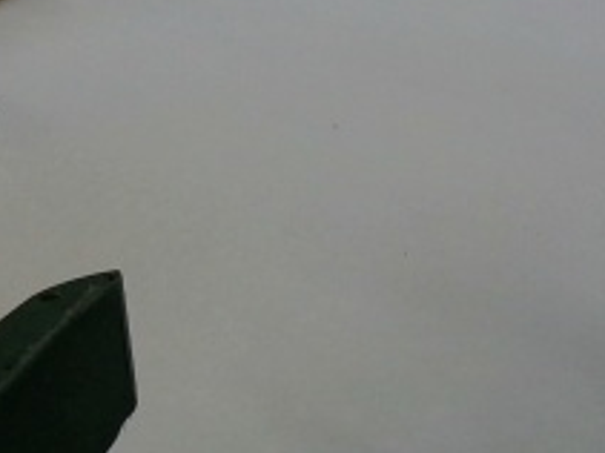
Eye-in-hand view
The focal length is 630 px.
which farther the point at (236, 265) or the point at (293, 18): The point at (293, 18).
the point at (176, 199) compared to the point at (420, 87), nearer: The point at (176, 199).
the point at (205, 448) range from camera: 16.1 centimetres.
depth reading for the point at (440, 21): 33.0 centimetres.
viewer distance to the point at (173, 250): 22.0 centimetres.
